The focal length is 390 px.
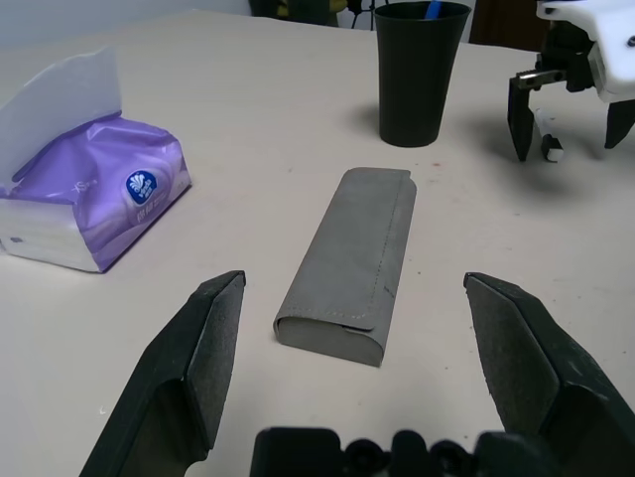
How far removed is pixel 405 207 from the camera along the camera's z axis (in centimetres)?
26.6

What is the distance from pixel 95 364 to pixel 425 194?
25.6 centimetres

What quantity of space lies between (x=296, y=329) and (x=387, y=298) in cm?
5.1

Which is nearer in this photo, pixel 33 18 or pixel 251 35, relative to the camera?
pixel 251 35

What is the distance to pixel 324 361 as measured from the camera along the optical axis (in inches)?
8.03

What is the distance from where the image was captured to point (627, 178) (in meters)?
0.32

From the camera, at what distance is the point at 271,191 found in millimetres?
333

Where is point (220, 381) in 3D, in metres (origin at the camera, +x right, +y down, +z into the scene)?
(-0.023, 0.035, 0.092)

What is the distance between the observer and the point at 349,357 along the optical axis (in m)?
0.20

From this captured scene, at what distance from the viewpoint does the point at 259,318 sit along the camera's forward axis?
228 mm

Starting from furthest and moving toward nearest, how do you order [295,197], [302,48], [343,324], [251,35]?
[251,35] → [302,48] → [295,197] → [343,324]

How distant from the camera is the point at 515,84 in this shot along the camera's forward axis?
29.6cm

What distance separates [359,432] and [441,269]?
11.7cm

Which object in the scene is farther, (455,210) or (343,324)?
(455,210)

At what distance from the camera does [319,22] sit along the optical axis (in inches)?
60.62

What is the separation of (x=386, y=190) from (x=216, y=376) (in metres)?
0.20

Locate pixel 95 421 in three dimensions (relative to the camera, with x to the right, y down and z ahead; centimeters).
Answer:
(-10.6, 9.0, 18.5)

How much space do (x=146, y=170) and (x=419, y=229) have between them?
0.20m

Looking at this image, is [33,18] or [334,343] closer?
[334,343]

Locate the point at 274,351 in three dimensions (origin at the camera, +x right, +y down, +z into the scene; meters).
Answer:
(-0.023, 0.062, 0.210)

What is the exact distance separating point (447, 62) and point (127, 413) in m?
0.35

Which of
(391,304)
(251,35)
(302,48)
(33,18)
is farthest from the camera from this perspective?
(33,18)

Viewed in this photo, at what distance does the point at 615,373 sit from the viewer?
7.38 inches
